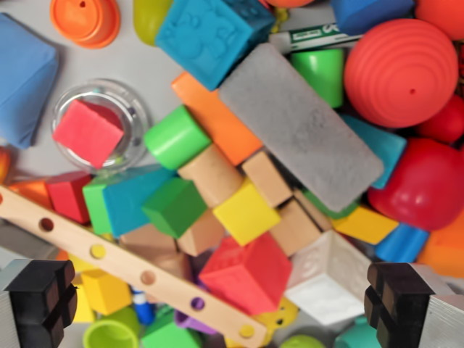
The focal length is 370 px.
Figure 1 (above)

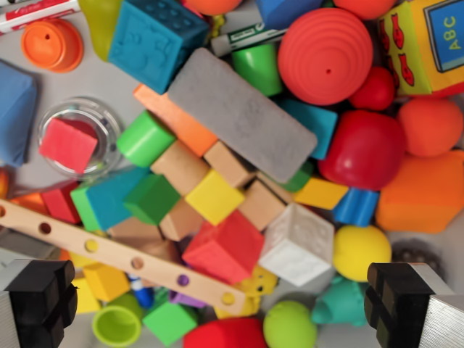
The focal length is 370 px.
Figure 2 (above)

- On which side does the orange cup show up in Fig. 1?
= left
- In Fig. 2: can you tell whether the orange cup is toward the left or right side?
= left
